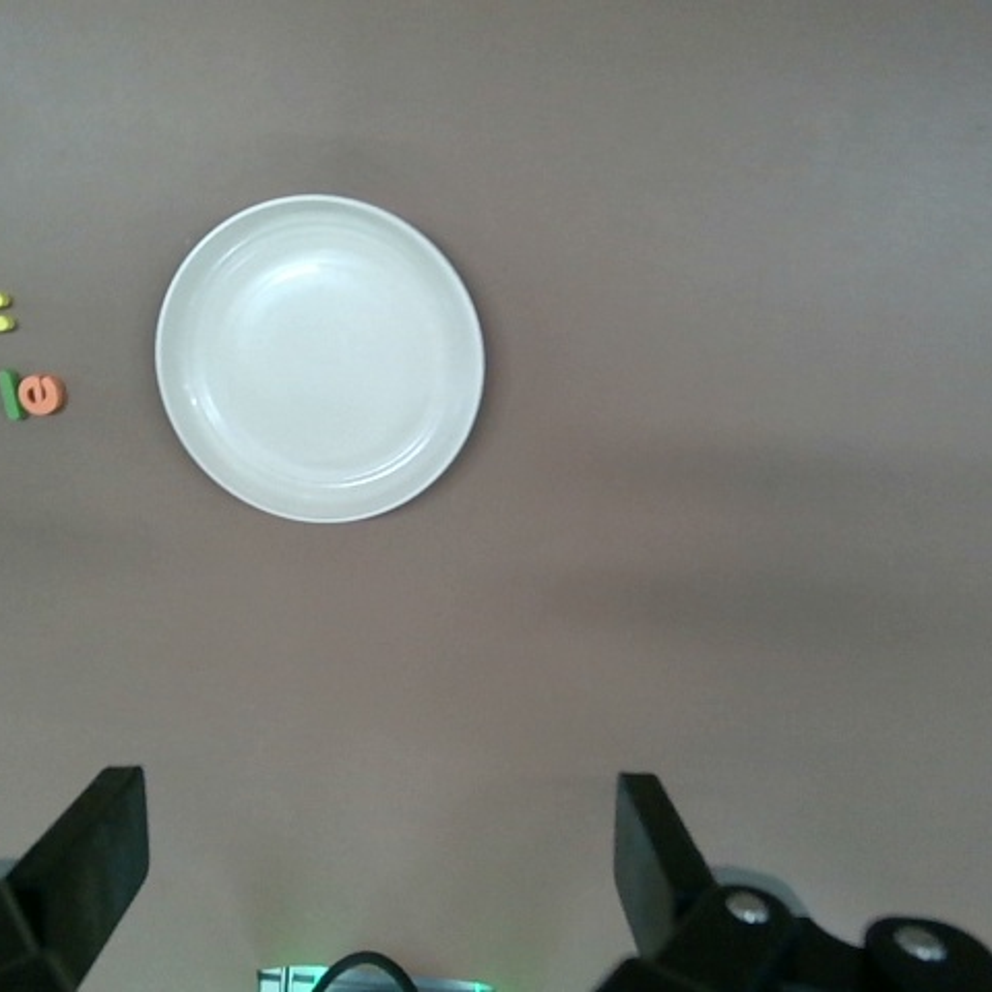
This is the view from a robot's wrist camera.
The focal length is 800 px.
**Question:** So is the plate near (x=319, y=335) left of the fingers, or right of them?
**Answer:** left

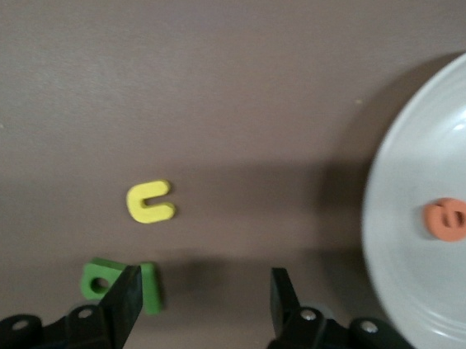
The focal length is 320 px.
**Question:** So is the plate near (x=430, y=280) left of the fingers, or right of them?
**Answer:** right

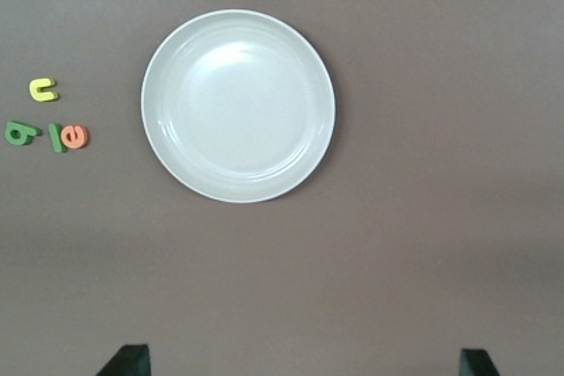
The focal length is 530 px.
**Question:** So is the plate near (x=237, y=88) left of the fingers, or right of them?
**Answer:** left

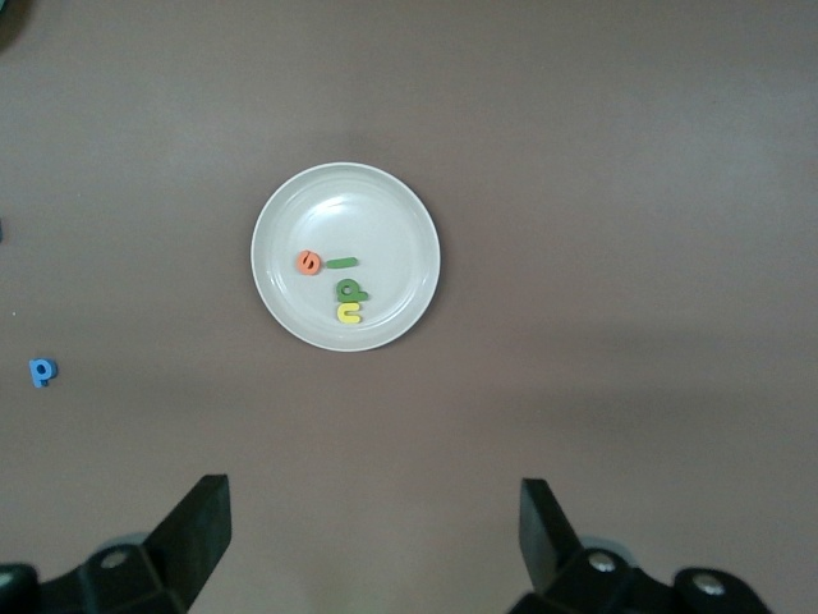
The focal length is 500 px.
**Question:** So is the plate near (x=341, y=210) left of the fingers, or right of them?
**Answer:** left

